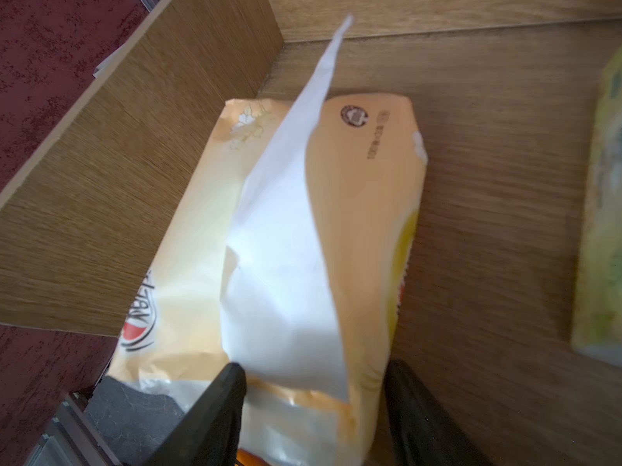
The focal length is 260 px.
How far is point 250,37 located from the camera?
7.76 inches

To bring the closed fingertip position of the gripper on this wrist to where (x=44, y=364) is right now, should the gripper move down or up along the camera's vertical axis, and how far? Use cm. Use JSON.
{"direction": "down", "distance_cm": 19.5}

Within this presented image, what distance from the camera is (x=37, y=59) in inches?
16.26

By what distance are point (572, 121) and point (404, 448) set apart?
15.3 centimetres

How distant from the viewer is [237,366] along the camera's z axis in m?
0.09

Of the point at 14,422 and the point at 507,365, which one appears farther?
the point at 14,422

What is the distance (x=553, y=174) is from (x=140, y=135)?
0.21 m

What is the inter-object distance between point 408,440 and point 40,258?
6.66 inches

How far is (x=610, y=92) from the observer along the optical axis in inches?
4.22

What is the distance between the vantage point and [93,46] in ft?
1.53

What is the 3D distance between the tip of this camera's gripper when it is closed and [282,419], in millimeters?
18

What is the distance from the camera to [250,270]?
0.263 feet

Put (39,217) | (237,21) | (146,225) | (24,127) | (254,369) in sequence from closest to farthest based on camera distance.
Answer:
(254,369) → (39,217) → (146,225) → (237,21) → (24,127)

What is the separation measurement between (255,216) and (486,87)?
0.500 feet

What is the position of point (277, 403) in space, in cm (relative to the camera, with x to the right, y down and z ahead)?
(-1.1, 4.9, 8.2)

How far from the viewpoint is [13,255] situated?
0.12m

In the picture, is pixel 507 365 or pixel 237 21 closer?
pixel 507 365

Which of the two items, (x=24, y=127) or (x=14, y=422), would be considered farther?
(x=14, y=422)

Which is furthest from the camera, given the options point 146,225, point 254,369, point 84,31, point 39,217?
point 84,31

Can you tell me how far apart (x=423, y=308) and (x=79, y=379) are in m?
0.79

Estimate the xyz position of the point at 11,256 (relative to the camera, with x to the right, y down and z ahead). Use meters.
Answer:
(-0.132, 0.010, 0.115)

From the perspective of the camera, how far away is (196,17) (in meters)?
0.16

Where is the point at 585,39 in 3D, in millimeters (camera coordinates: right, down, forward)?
(147, -97, 137)

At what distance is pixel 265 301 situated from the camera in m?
0.08

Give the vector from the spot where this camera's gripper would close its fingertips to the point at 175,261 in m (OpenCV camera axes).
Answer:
(-0.054, -0.039, 0.007)

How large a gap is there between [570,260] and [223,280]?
0.13 metres

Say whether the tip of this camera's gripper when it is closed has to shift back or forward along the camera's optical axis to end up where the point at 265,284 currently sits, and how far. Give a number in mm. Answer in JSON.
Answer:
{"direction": "back", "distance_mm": 17}
